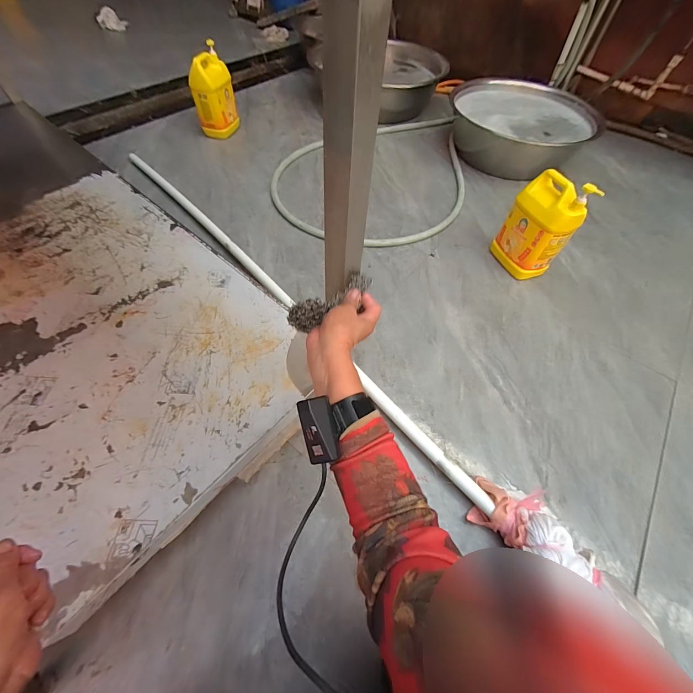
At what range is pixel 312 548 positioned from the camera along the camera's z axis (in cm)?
63.3

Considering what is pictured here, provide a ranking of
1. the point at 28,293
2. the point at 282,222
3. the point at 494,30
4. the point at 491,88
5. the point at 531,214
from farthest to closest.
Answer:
the point at 494,30 > the point at 491,88 > the point at 282,222 > the point at 531,214 > the point at 28,293

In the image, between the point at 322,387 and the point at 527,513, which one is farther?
the point at 527,513

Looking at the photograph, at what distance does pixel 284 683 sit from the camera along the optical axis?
523 millimetres

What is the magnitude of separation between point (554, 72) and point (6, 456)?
9.190 ft

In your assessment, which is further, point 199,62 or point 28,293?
point 199,62

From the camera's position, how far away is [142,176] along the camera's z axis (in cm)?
132.0

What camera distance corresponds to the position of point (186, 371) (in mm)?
626

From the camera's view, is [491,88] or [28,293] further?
[491,88]

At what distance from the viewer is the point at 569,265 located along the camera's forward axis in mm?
1198

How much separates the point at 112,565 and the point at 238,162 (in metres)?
1.549

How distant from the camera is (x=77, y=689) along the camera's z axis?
513mm

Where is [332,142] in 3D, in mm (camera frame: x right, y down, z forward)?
(-14, -197, 297)

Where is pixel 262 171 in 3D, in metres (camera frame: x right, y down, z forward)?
(-0.380, -0.791, 1.395)

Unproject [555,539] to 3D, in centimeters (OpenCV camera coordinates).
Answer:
(39.1, 36.1, 57.8)

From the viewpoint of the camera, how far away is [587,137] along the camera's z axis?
1377 millimetres

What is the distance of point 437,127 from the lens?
178.6 cm

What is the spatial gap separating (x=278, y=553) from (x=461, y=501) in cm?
40.4

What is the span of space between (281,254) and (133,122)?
4.357 feet

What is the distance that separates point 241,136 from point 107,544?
178.0cm

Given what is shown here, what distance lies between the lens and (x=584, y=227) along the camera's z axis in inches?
49.56

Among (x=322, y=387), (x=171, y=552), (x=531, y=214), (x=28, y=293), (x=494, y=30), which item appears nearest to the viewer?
(x=322, y=387)

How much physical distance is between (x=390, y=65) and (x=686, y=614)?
2720 millimetres
